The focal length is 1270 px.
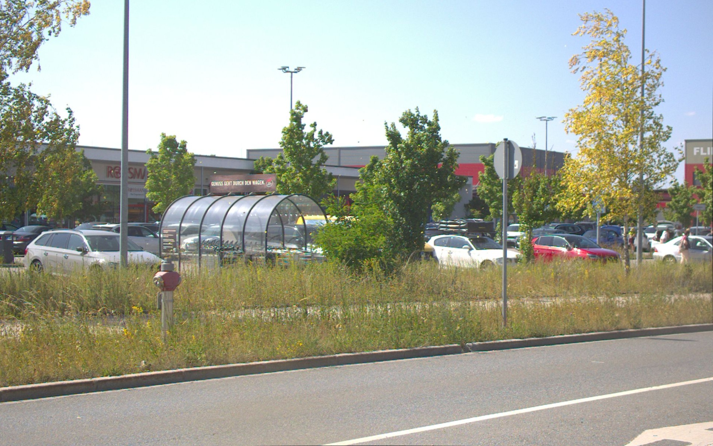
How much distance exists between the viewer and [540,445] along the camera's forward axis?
866 cm

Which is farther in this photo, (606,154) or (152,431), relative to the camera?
(606,154)

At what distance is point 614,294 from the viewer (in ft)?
76.0

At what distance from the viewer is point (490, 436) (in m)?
8.94

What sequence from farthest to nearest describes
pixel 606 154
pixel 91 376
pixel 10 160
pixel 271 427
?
pixel 606 154 → pixel 10 160 → pixel 91 376 → pixel 271 427

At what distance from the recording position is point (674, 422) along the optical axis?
9.62m

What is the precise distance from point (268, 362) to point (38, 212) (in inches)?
320

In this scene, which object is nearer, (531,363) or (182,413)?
(182,413)

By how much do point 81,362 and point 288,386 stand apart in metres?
2.24

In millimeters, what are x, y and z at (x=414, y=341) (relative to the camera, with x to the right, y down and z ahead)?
(719, 1457, 15243)

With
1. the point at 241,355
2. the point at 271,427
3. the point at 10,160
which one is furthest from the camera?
the point at 10,160

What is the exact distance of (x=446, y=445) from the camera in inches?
340

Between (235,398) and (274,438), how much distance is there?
2.17 m

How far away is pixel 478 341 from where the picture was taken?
1603cm

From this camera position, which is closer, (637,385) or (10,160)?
(637,385)

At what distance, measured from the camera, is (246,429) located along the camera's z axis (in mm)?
9289

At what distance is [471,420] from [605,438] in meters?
1.18

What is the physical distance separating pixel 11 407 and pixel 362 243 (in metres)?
14.8

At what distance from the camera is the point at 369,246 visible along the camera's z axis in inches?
987

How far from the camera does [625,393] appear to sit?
37.5 ft

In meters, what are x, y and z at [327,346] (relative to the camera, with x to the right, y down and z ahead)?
(-0.30, 1.42, 14.21)

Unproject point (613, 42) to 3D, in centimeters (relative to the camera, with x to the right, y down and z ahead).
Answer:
(670, -451, 3290)

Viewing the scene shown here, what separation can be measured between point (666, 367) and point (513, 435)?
17.1ft
